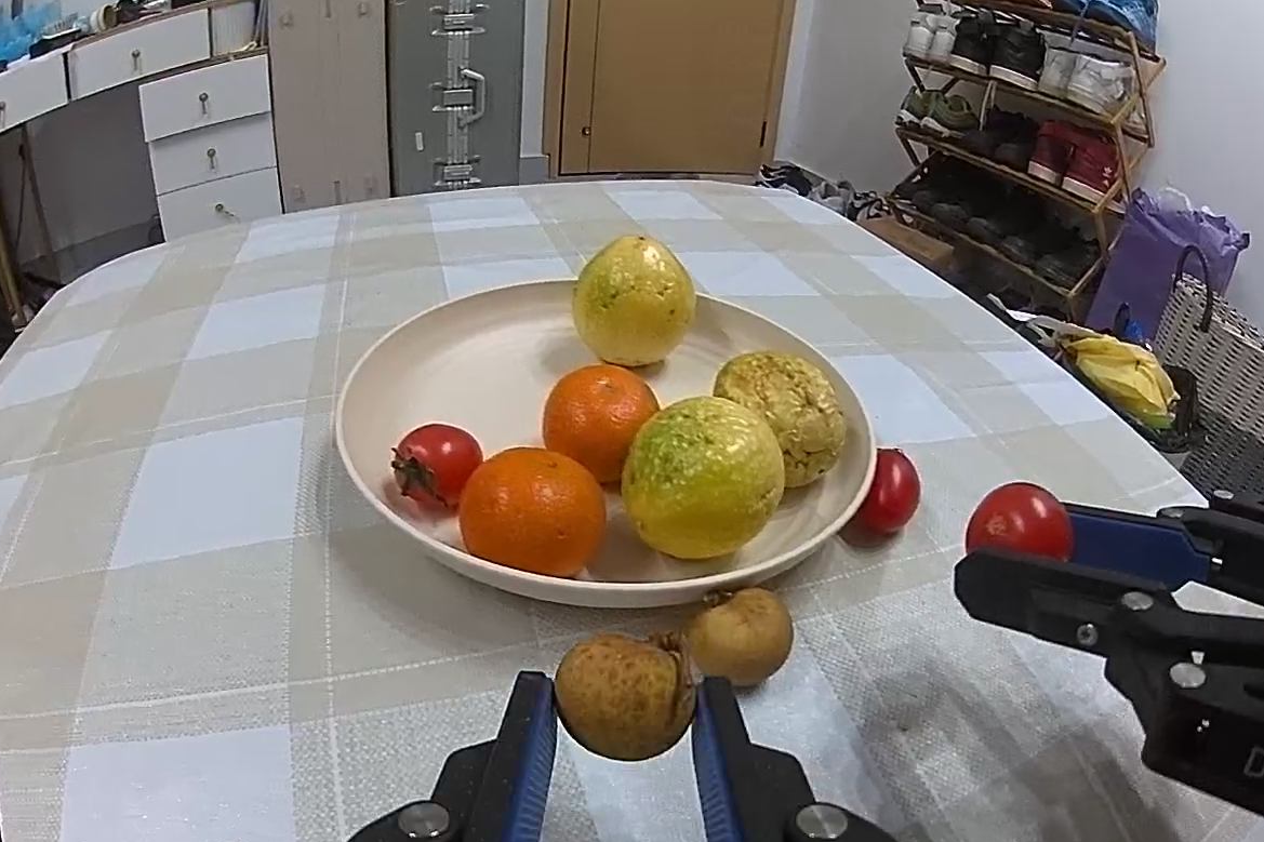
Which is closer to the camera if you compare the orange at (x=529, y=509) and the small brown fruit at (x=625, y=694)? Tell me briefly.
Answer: It's the small brown fruit.
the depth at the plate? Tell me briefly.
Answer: Roughly 34.8 cm.
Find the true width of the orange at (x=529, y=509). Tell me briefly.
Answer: About 5.1 cm.
